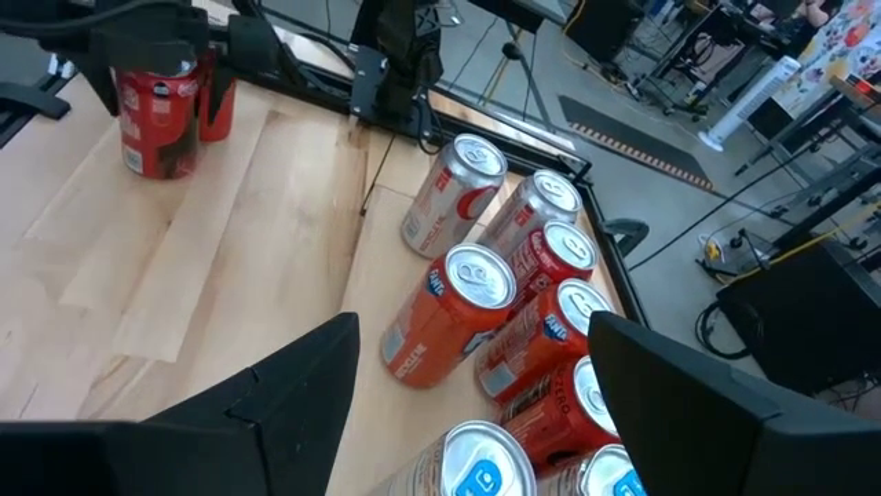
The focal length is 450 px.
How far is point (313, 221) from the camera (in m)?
0.495
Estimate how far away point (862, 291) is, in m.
1.801
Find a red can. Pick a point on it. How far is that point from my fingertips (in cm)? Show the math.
Where the fingertips would meet: at (480, 327), depth ≈ 10.9 cm
Red can: at (457, 307), depth ≈ 29.0 cm
Forward = object depth - fingertip depth = 29.0 - 10.9 = 18.1 cm
Right of the fingertips ≈ 0.3 cm
Down from the fingertips ≈ 1.8 cm
Total distance = √(forward² + right² + down²) = √(18.1² + 0.3² + 1.8²) = 18.2 cm
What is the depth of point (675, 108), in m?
4.146
